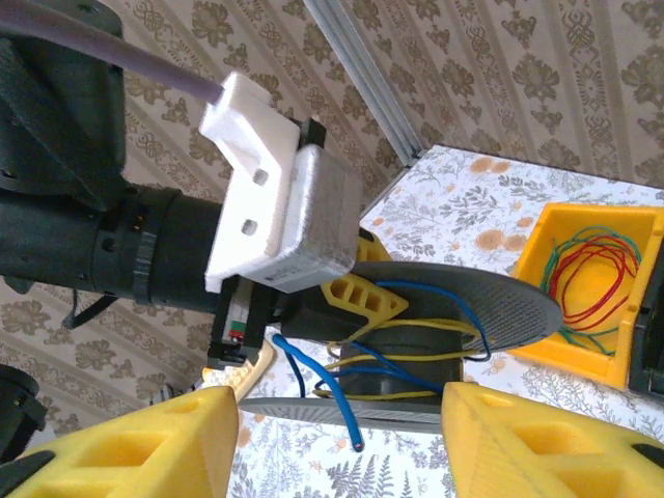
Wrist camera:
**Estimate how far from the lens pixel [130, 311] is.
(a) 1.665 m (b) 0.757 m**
b

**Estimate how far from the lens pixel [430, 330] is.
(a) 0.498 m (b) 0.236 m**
b

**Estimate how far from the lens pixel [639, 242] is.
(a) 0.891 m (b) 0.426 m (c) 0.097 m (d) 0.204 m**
b

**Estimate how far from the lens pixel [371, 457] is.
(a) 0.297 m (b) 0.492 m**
b

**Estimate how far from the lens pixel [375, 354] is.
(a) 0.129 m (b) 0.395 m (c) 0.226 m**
c

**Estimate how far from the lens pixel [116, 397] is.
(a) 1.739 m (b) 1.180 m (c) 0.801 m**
c

